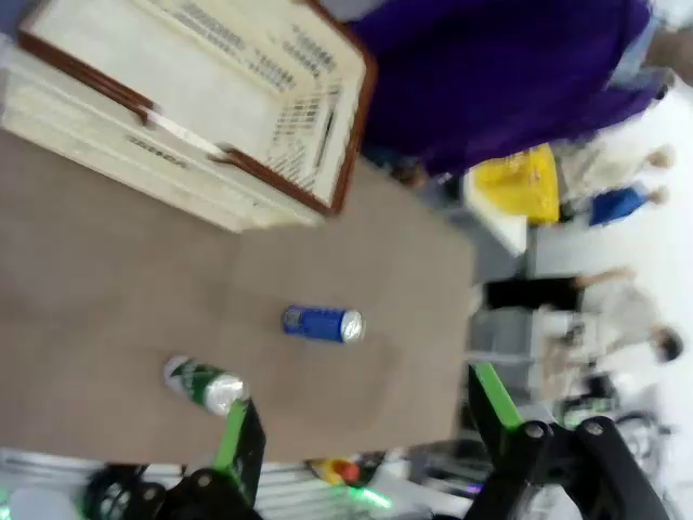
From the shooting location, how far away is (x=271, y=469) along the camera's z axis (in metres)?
0.76

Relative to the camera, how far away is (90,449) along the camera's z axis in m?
0.39

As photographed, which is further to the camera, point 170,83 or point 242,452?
point 170,83

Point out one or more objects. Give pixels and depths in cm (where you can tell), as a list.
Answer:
- green can [206, 385]: 39.6 cm
- basket [233, 179]
- blue can [323, 323]: 54.4 cm

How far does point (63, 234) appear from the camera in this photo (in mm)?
377

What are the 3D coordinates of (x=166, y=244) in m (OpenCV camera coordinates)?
(-0.232, -0.032, 0.488)

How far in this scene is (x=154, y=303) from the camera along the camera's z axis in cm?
47.3

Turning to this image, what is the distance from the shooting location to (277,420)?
0.64m

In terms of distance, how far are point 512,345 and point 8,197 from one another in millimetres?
3349

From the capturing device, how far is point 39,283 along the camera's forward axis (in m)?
0.35

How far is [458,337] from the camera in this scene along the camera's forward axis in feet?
3.46

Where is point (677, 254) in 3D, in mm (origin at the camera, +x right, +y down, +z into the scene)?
(2677, -112, 2288)

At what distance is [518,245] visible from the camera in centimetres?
125.7

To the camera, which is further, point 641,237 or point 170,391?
point 641,237

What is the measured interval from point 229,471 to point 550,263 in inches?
140.75

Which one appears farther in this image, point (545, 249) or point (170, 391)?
point (545, 249)

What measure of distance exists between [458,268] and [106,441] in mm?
941
